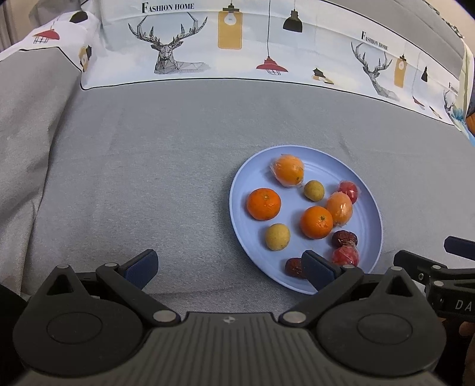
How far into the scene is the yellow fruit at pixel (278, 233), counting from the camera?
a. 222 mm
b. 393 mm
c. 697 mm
a.
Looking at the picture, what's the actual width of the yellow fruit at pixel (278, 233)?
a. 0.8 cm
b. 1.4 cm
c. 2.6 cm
c.
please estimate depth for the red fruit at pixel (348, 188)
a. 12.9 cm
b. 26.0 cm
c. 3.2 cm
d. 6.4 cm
b.
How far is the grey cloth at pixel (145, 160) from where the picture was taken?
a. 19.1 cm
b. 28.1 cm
b.
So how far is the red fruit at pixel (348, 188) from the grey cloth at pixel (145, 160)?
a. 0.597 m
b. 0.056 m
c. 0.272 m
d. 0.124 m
c.
